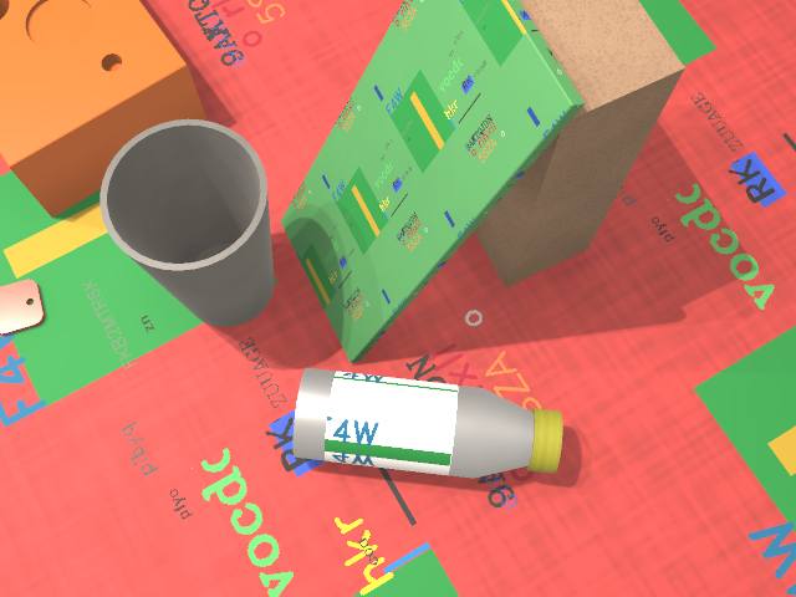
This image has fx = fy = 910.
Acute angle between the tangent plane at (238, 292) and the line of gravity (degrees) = 5
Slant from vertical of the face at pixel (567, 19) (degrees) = 90
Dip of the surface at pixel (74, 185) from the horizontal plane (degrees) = 90
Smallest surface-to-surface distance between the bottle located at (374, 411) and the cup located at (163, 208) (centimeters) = 4.3
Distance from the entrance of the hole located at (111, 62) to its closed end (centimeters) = 0.9
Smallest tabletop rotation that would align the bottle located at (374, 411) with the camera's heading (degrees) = 85
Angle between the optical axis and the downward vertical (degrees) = 19
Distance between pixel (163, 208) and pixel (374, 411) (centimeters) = 14.0
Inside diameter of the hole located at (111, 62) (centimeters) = 1.1
